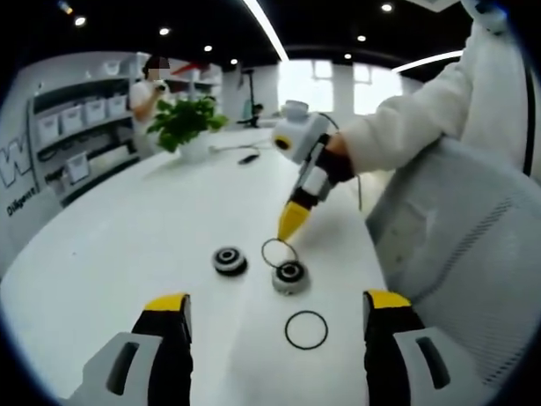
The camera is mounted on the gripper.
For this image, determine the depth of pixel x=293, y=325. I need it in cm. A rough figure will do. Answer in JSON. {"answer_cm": 16}
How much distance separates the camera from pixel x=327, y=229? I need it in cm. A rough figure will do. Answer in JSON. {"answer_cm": 29}
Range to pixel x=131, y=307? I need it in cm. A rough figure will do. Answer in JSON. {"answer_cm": 16}
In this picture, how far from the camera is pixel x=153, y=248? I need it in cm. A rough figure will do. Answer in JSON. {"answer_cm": 27}
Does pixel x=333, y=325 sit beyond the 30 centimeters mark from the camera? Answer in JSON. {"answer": false}
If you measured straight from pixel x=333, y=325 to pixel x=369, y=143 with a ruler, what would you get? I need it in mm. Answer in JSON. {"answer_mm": 229}
